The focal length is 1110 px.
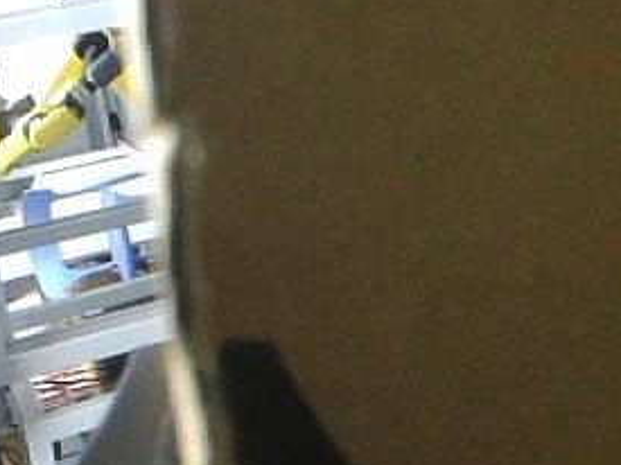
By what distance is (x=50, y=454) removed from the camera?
6.187ft

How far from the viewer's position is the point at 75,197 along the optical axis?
3.491m

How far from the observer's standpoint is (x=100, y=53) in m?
3.022

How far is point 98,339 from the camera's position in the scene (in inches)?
72.26

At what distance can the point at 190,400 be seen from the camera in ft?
0.340

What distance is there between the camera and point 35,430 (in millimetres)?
1857

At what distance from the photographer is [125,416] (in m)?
0.099

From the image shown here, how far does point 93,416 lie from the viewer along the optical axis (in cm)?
190.3

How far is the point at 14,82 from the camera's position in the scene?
338.2cm

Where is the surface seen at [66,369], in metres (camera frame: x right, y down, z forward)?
(-0.408, 0.229, 1.867)
